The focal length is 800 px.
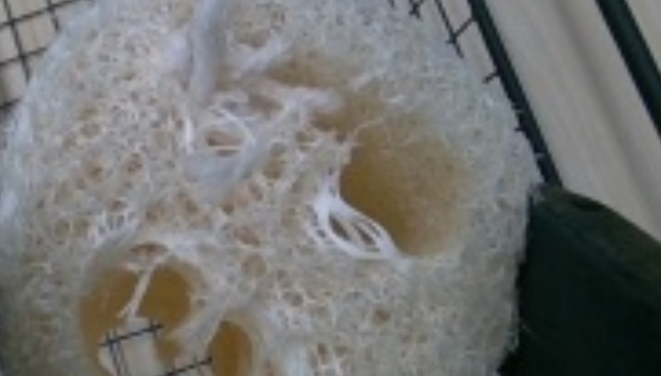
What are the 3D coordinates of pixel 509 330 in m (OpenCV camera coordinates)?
(0.018, 0.015, 0.089)

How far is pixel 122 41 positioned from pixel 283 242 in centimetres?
2.3

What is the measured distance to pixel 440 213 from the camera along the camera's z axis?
0.08m

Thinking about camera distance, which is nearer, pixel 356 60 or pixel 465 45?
pixel 356 60

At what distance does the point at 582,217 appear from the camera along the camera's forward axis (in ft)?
0.29

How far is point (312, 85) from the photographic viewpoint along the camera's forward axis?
2.88 inches

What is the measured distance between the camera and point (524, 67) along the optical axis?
255 mm

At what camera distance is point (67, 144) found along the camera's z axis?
65 mm

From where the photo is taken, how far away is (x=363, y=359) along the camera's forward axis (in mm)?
75

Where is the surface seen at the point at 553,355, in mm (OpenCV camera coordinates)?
(22, 17, 88)

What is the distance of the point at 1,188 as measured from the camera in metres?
0.07

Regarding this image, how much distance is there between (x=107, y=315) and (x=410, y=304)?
0.092ft

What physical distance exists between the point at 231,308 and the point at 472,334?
0.03 meters

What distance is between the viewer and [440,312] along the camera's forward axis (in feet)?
0.26

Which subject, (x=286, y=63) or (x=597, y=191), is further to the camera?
(x=597, y=191)

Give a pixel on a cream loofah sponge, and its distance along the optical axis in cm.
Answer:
[242, 253], 7.0 cm

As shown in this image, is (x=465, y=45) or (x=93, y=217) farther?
(x=465, y=45)
